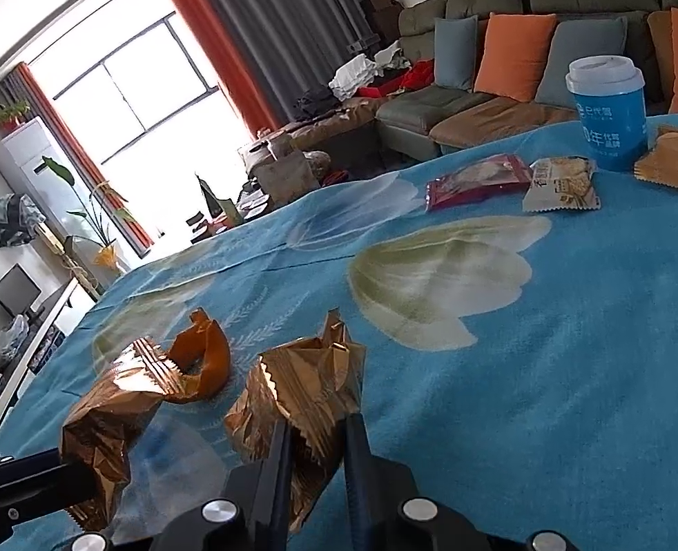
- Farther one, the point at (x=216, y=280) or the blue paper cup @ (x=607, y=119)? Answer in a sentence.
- Between the point at (x=216, y=280) and the blue paper cup @ (x=607, y=119), the greater distance from the camera belongs to the point at (x=216, y=280).
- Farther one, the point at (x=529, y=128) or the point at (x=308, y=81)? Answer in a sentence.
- Between the point at (x=529, y=128) and the point at (x=308, y=81), the greater distance from the camera belongs to the point at (x=308, y=81).
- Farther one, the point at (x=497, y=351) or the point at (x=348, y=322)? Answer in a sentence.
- Between the point at (x=497, y=351) and the point at (x=348, y=322), the greater distance from the camera belongs to the point at (x=348, y=322).
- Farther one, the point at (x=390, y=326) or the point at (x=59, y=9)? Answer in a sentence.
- Between the point at (x=390, y=326) and the point at (x=59, y=9), the greater distance from the camera belongs to the point at (x=59, y=9).
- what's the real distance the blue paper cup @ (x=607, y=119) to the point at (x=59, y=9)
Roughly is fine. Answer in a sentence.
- The Euclidean distance from the blue paper cup @ (x=607, y=119) to the point at (x=59, y=9) measures 3854 mm.
